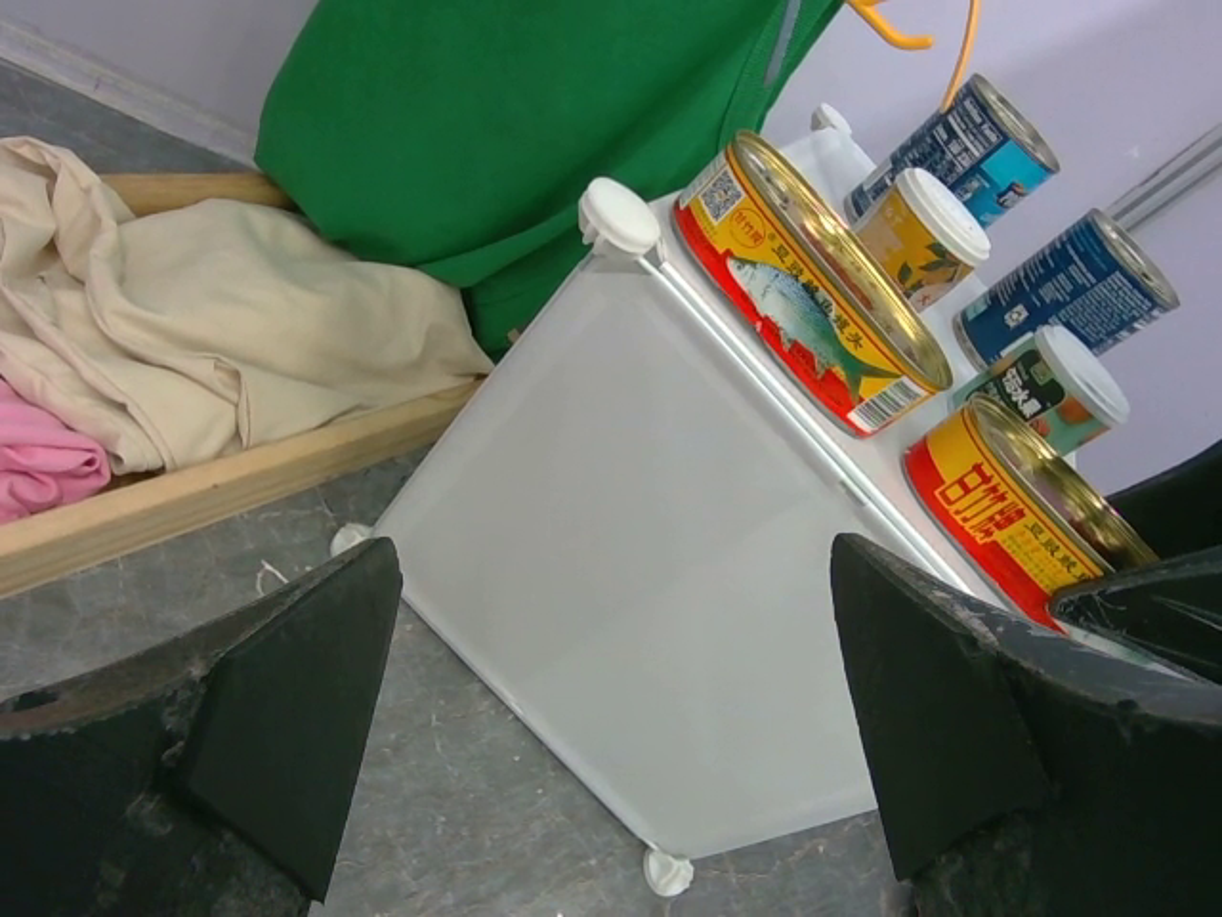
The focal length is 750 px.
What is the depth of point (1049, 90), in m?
0.757
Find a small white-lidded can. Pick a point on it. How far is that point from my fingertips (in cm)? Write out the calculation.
Where the fingertips would meet: at (610, 553), depth: about 14.9 cm
Small white-lidded can: at (1051, 381), depth: about 40.0 cm
Forward = object depth - fingertip depth = 40.0 - 14.9 = 25.1 cm
Right of the fingertips: about 23.4 cm
Down from the fingertips: about -6.0 cm
Straight-line distance = sqrt(forward^2 + right^2 + down^2) = sqrt(25.1^2 + 23.4^2 + (-6.0)^2) = 34.8 cm
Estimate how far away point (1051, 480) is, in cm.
31.7
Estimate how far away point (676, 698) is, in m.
0.422
